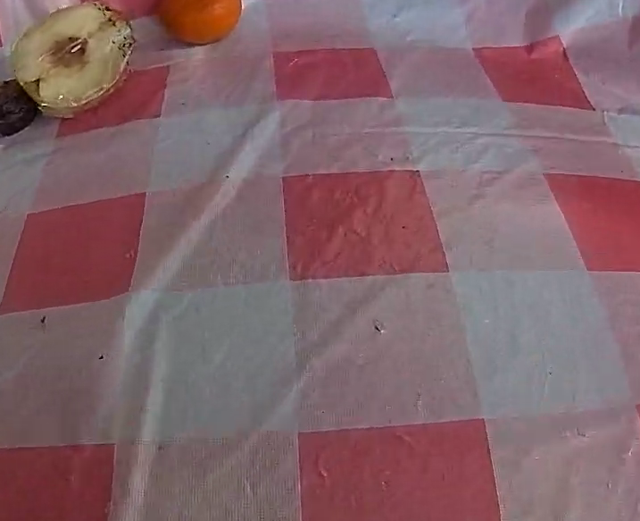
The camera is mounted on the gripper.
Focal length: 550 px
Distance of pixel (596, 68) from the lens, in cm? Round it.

28 cm

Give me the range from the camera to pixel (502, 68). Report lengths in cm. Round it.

29 cm

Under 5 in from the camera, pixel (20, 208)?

nope

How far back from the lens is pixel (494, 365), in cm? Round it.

17 cm

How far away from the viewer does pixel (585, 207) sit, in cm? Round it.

22 cm

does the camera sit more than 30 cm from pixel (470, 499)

nope

